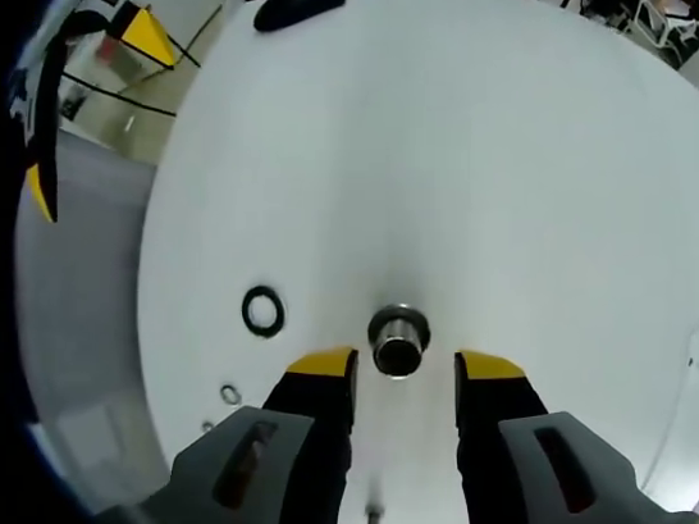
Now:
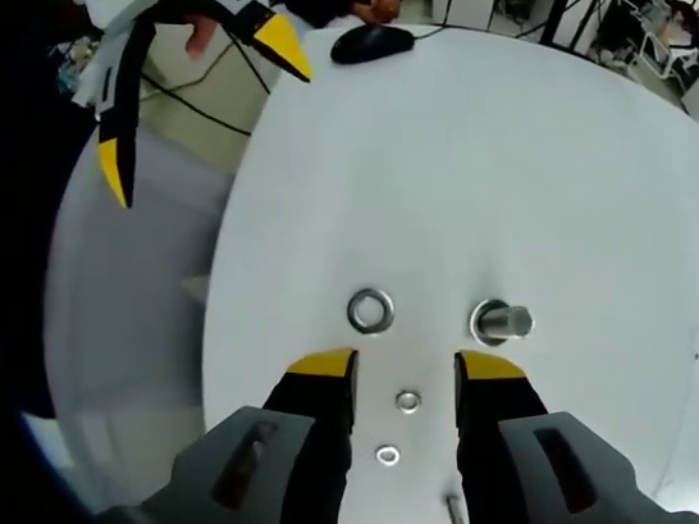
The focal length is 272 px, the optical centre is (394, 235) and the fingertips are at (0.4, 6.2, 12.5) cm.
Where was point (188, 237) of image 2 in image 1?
[120, 234]
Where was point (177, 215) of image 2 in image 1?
[109, 215]
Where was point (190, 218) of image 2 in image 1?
[121, 216]
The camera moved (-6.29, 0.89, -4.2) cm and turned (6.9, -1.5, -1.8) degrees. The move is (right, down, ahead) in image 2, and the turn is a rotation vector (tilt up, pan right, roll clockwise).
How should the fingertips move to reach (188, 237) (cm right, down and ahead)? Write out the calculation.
Match in image 1: (120, 234)
Lens distortion: too large to triangulate
Depth by eye ≈ 21.0 cm
Right of the camera ≈ -20.1 cm
Down from the camera ≈ 0.2 cm
From the fingertips = (right, down, depth) - fingertips = (-20.1, 0.2, 21.0) - (0.4, 6.2, 12.5) = (-20.5, -6.0, 8.5) cm
Between the fingers? no
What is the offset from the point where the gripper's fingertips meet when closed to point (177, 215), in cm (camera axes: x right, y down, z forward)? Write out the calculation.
Match in image 1: (109, 215)
Lens distortion: too large to triangulate
Depth by eye ≈ 19.7 cm
Right of the camera ≈ -20.6 cm
Down from the camera ≈ -1.8 cm
From the fingertips = (right, down, depth) - fingertips = (-20.6, -1.8, 19.7) - (0.4, 6.2, 12.5) = (-21.0, -8.0, 7.2) cm
Between the fingers? no
